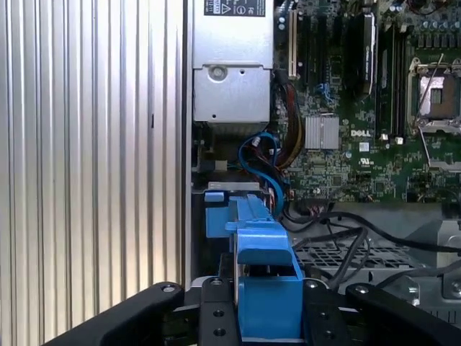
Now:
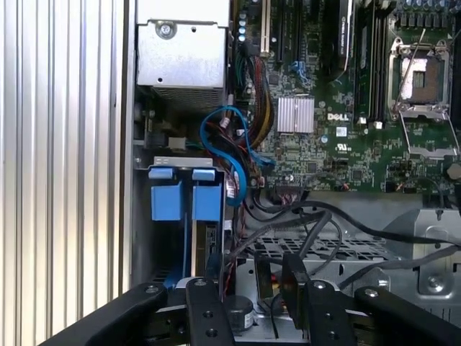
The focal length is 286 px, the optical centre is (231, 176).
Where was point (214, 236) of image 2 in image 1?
hidden
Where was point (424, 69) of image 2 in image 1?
[441, 86]
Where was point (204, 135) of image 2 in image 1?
[242, 157]
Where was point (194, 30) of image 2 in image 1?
[242, 72]
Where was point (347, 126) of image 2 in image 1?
[369, 141]
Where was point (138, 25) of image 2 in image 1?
[194, 69]
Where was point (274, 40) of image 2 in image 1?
[300, 64]
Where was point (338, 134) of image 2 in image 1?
[361, 149]
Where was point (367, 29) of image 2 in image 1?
[387, 52]
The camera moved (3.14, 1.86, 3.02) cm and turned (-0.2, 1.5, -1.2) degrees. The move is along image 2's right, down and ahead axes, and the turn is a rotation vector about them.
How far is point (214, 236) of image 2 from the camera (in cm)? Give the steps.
Same point in image 1: hidden, so can't triangulate
Depth by eye ≈ 21.9 cm
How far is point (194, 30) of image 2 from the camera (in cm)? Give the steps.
Same point in image 1: (242, 72)
Lens distortion: small
With the camera's turn undone = (242, 72) rotated by (0.2, -1.5, 1.2) degrees = (237, 71)
Shift in x = 237 − 194 = 43 px
Pixels from centre = 237 − 231 = 6 px
Depth = (focal length × move right − pixels from centre × move ahead) ÷ shift = (286 × 3.14 − 6 × 3.02) ÷ 43 = (898.04 − 18.12) ÷ 43 = 879.92 ÷ 43 = 20.5 cm
